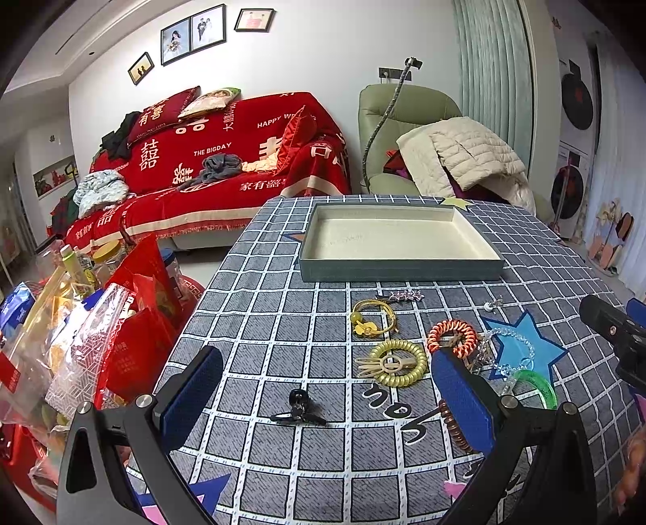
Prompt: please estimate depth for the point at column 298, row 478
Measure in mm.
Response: 136 mm

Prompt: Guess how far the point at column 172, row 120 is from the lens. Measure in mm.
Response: 1347 mm

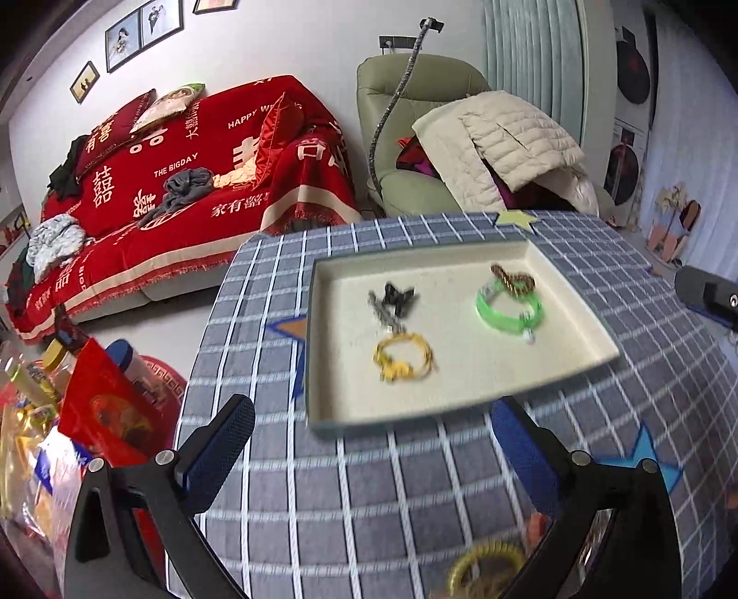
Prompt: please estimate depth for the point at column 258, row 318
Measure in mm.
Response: 310 mm

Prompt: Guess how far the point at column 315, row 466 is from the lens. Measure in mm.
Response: 189 mm

